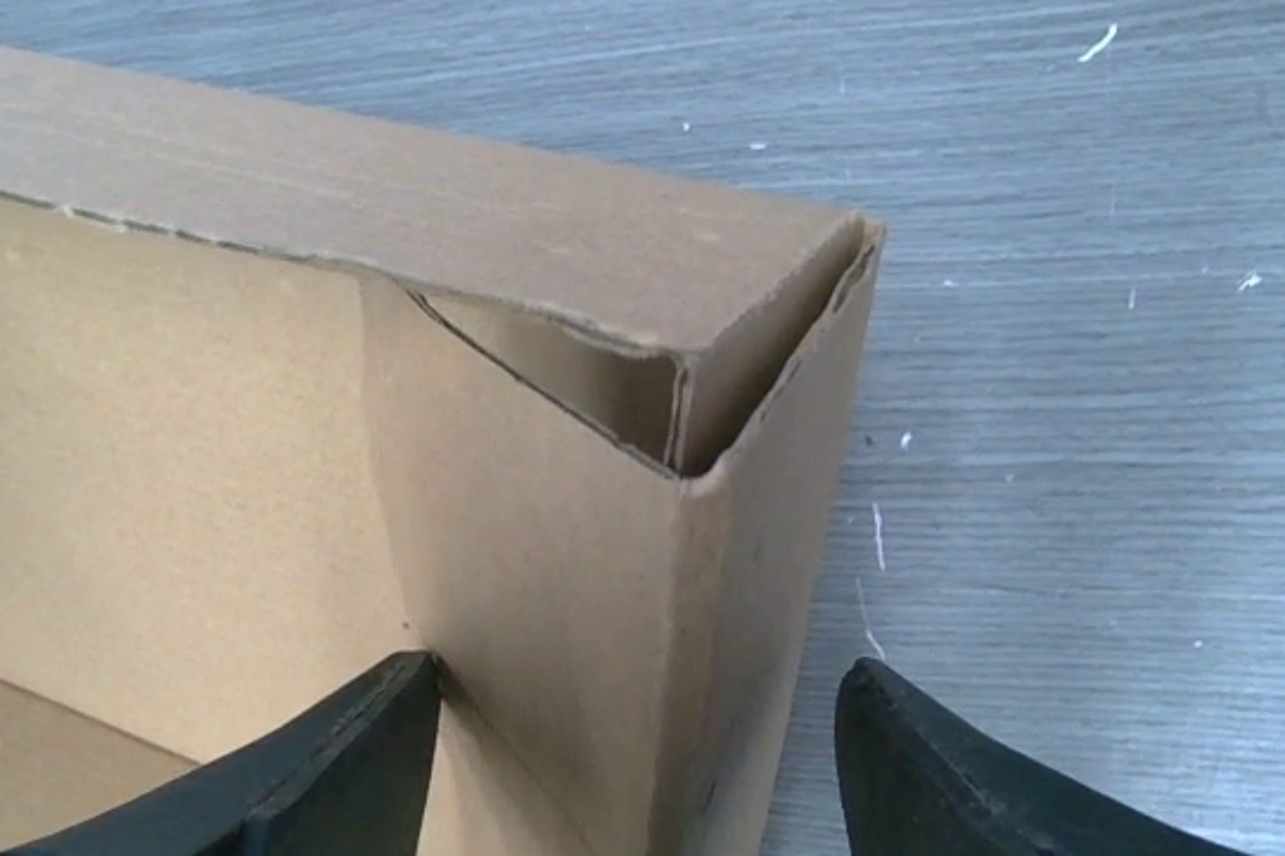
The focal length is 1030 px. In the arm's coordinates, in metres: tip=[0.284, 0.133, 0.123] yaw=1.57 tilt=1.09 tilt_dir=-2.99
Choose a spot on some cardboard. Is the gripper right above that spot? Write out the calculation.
Cardboard: pixel (36, 299)
Going straight down, the gripper lands at: (756, 713)
Error right in the image ≈ -0.114 m
Error up in the image ≈ 0.072 m
Image right, in the arm's axes = (cos(yaw), sin(yaw)) = (cos(1.57), sin(1.57)) = (0.001, 1.000)
Image up, in the arm's axes = (-sin(yaw), cos(yaw)) = (-1.000, 0.001)
Move = error right × image right + error up × image up = -0.114 × (0.001, 1.000) + 0.072 × (-1.000, 0.001) = (-0.072, -0.114) m
Target = tip + move = (0.284, 0.133) + (-0.072, -0.114) = (0.212, 0.019) m
Distance to move = √((-0.072)² + (-0.114)²) = 0.135 m
Lined up (within 0.02 m)? 0.135 ≥ 0.02, so no
